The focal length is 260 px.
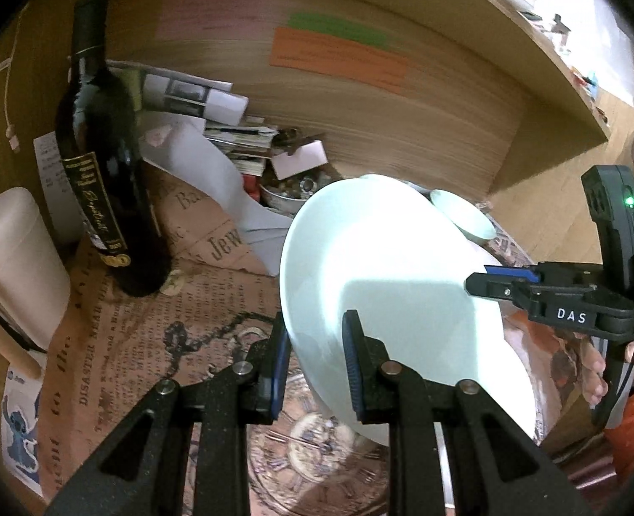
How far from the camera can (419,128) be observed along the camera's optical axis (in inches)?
15.11

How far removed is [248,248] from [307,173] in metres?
0.15

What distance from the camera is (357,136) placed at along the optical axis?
15.14 inches

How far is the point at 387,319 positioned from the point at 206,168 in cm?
21.4

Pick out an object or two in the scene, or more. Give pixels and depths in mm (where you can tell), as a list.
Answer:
- dark wine bottle (104, 169): 130 mm
- newspaper-print cloth (150, 325): 194 mm
- cream jug (15, 266)

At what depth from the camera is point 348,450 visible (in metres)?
0.16

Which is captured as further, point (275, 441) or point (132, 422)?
point (275, 441)

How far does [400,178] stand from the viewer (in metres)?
0.46

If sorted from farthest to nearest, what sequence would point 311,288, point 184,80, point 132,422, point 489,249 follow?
point 489,249 > point 184,80 > point 311,288 > point 132,422

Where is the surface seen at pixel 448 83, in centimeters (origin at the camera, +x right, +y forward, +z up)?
(22.3, 32.1, 29.5)

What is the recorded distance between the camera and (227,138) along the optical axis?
23.6 centimetres

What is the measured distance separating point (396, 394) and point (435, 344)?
0.341ft

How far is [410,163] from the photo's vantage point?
43.3 cm

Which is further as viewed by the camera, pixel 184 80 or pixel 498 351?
pixel 184 80

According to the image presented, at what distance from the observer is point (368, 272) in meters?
0.16

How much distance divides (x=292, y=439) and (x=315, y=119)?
0.40m

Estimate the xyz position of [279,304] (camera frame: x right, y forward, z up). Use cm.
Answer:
(-3.7, 25.1, -4.6)

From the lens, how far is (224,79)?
280 mm
